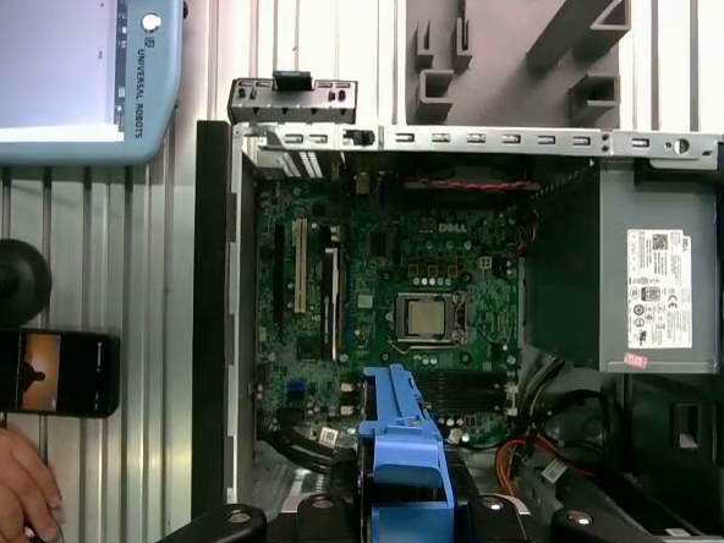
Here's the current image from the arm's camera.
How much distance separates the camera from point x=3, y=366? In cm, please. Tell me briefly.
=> From the viewpoint of this photo, point x=3, y=366 is 45 centimeters away.
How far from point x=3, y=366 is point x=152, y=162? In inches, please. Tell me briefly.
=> A string stretched from point x=152, y=162 to point x=3, y=366 would measure 9 inches.
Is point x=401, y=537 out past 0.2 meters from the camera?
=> No.
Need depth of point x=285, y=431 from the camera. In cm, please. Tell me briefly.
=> In camera coordinates, point x=285, y=431 has a depth of 39 centimeters.
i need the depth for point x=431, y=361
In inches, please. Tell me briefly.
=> The estimated depth of point x=431, y=361 from the camera is 17 inches.
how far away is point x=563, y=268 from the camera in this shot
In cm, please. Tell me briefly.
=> Relative to the camera, point x=563, y=268 sits at a depth of 37 centimeters.
